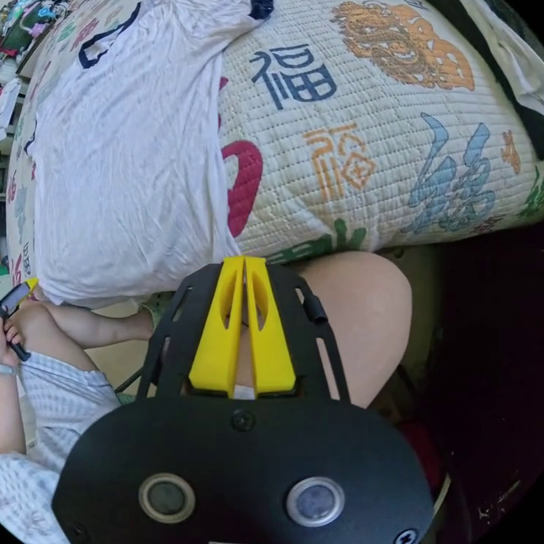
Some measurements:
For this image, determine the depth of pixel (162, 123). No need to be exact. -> around 14 centimeters
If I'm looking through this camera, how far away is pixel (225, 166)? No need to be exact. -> around 14 centimeters
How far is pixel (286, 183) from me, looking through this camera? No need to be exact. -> around 14 centimeters
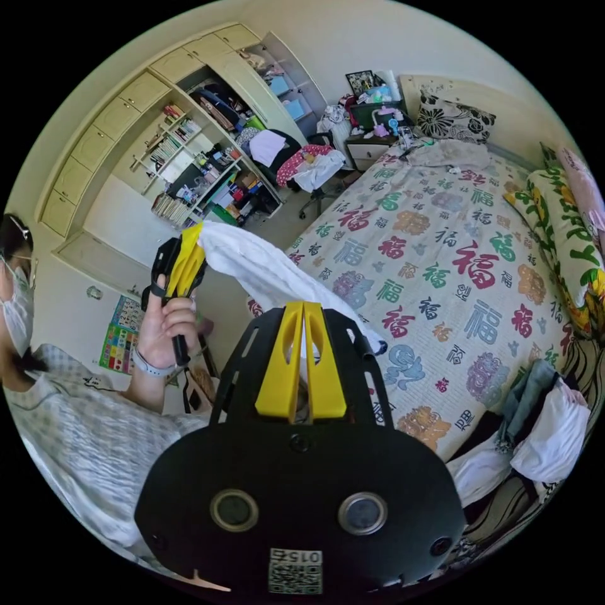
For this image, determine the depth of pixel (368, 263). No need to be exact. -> around 67 centimeters
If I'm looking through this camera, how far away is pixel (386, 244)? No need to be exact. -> around 65 centimeters
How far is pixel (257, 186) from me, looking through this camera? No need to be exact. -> around 166 centimeters
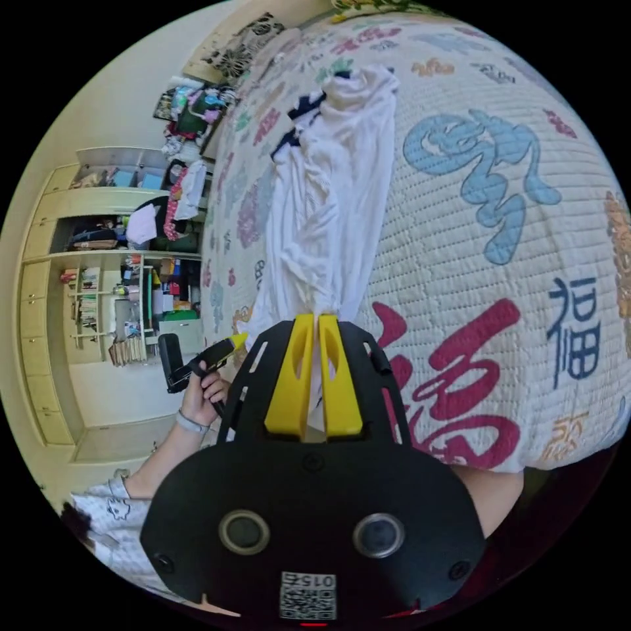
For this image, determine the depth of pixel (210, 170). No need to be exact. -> around 112 centimeters
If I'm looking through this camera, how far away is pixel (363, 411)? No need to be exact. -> around 6 centimeters
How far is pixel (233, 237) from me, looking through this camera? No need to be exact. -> around 37 centimeters
